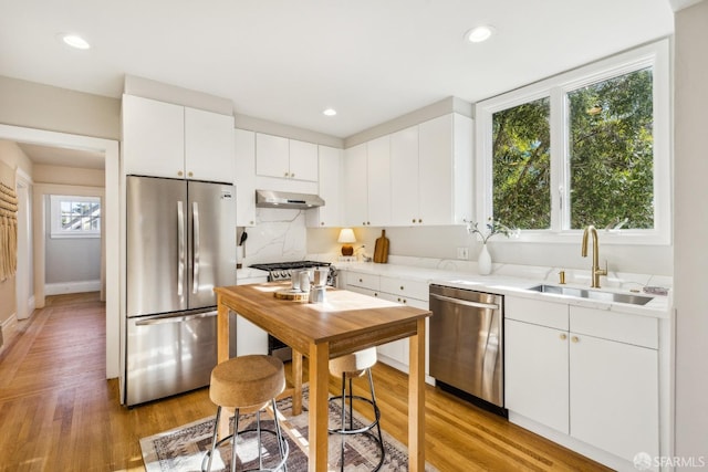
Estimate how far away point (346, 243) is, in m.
4.480
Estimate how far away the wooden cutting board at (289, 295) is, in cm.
181.8
